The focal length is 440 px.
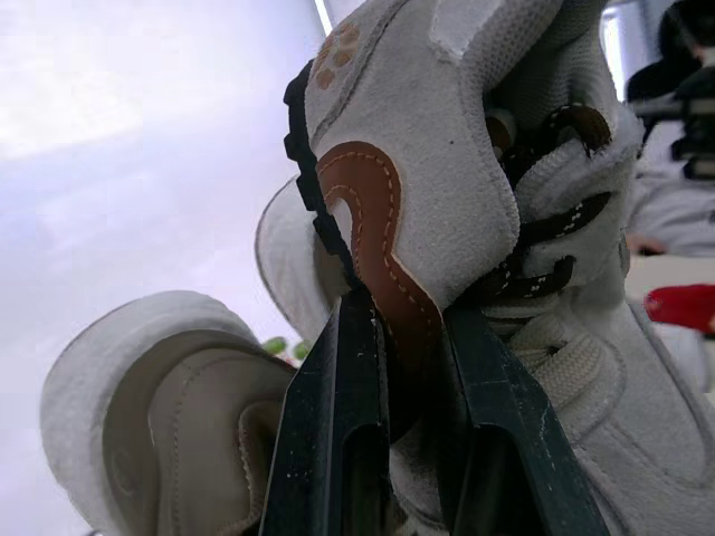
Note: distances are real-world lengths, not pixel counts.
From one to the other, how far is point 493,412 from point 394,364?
1.9 centimetres

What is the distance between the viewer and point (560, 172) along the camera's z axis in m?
0.08

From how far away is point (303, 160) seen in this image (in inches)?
4.11

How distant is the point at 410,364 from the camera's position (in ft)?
0.24

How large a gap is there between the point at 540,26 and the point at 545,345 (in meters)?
0.06

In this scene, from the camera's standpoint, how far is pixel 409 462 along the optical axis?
82 millimetres

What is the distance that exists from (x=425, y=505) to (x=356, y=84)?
0.267ft

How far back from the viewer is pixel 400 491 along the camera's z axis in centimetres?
8.5

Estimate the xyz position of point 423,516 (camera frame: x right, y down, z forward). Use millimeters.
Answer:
(12, 48, 84)

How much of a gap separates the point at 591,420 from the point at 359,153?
0.07 m

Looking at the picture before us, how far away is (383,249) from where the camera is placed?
0.07 meters

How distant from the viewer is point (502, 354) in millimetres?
69

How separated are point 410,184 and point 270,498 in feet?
0.16

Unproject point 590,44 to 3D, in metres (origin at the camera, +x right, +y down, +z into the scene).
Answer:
(0.041, -0.040, 0.078)

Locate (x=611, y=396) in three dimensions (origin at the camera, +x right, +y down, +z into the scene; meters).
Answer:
(0.052, 0.027, 0.089)

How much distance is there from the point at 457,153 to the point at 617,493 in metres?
0.07

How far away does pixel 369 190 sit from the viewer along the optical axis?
7.6cm

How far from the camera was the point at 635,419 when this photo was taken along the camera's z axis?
0.292 feet
